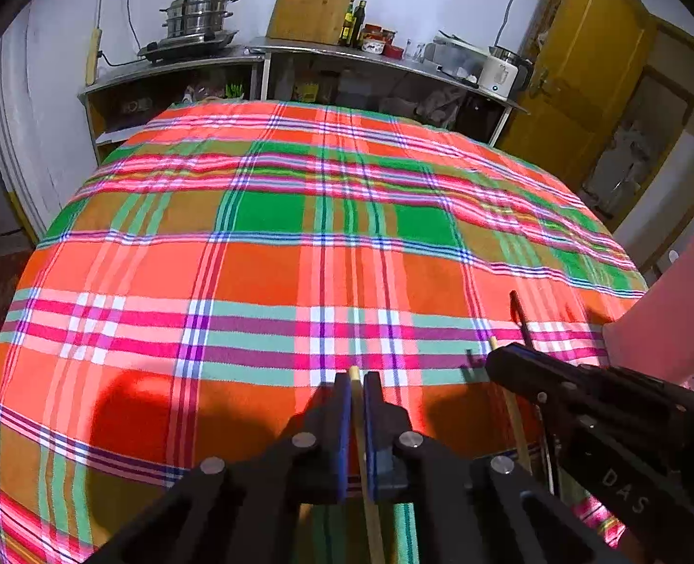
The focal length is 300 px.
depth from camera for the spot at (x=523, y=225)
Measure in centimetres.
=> I'd say 25.6 cm.
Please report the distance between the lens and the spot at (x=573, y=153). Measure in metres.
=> Depth: 1.272 m.
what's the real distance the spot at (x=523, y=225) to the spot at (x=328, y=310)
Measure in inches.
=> approx 8.8 in
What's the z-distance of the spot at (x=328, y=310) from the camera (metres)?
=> The camera is 0.154 m from the spot at (x=328, y=310).
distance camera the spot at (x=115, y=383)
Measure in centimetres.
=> Roughly 10.4 cm from the viewpoint.
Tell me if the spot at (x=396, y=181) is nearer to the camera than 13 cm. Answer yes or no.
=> No
